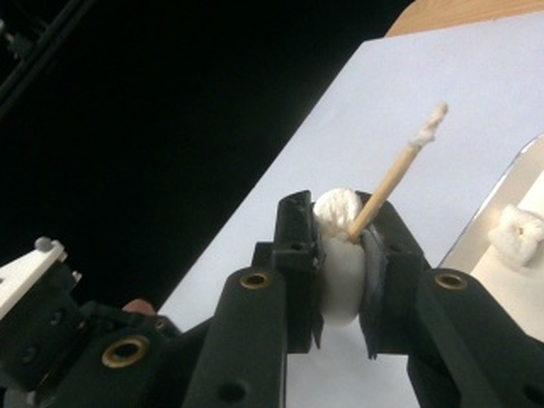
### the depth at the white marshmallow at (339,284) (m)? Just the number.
0.091

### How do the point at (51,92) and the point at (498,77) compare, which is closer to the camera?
point at (498,77)

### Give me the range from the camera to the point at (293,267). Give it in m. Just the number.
0.077

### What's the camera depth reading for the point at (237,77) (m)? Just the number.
0.931

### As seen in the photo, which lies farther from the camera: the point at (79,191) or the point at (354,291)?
point at (79,191)

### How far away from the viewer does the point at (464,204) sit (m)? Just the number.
0.241

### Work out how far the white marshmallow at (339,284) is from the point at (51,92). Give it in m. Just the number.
1.009

